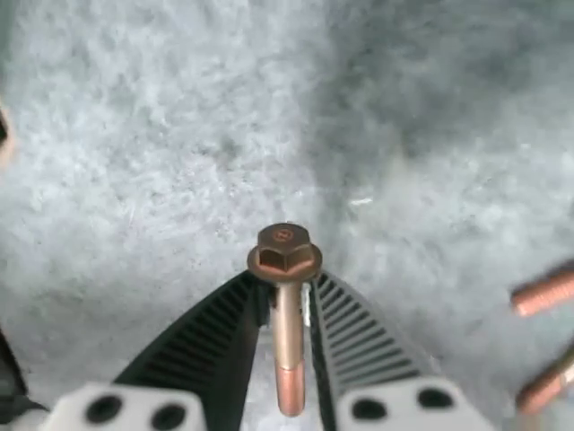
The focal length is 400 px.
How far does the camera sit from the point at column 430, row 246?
15.4 centimetres
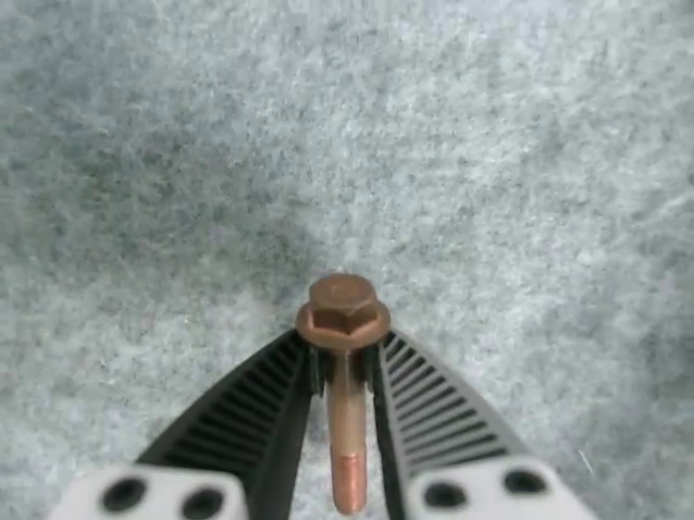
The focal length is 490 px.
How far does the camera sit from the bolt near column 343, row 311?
11.0 centimetres
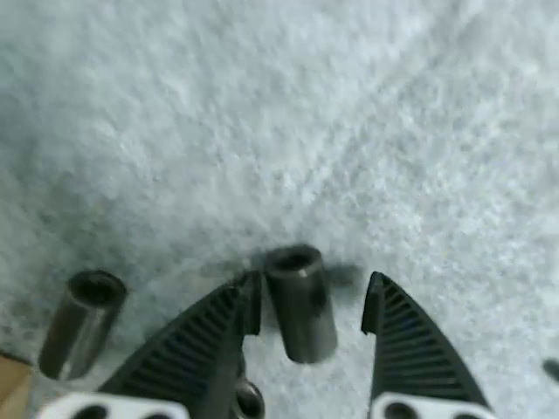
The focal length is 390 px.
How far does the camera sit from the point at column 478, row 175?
11.5 centimetres
